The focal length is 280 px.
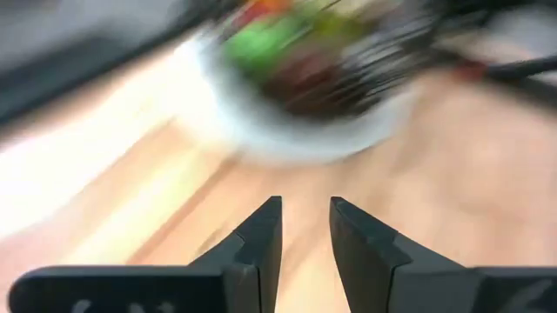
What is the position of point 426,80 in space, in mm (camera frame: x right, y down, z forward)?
(260, -141, 503)

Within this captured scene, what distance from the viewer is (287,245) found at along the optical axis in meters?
0.28

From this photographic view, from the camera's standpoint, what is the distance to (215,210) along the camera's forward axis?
0.965 ft

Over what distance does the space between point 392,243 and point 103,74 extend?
467mm

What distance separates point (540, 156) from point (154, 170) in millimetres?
526

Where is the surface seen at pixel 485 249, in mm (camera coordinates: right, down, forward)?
(216, 96, 295)

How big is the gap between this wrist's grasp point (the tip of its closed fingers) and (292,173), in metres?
0.23

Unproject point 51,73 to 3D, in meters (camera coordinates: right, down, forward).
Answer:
(-0.319, -0.119, 0.388)

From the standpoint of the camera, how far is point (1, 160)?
0.31 metres

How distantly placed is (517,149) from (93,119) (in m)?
0.59

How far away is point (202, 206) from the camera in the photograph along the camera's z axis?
0.973 ft

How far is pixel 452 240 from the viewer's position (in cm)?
29.9

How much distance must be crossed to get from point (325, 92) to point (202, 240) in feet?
0.72

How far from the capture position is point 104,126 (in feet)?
1.16

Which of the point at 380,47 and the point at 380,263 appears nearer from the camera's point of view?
the point at 380,263

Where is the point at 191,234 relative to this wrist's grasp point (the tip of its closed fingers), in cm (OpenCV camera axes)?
(-9.8, 5.5, 16.6)

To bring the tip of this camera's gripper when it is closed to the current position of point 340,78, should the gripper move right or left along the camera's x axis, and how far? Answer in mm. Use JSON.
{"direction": "right", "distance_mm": 61}

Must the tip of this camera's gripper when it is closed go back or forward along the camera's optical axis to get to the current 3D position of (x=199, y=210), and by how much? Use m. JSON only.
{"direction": "forward", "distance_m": 0.183}

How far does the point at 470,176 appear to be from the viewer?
36.3 cm

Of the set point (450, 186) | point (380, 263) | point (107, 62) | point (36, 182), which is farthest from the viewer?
point (107, 62)

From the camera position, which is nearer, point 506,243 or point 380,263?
point 380,263

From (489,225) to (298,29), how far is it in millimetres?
317

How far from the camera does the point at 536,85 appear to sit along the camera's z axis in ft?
1.58

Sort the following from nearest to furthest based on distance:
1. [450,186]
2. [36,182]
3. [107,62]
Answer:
[36,182] < [450,186] < [107,62]

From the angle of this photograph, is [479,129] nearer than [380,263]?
No

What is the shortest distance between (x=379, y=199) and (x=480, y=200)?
13.0 centimetres

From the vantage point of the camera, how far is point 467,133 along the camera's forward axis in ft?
1.38
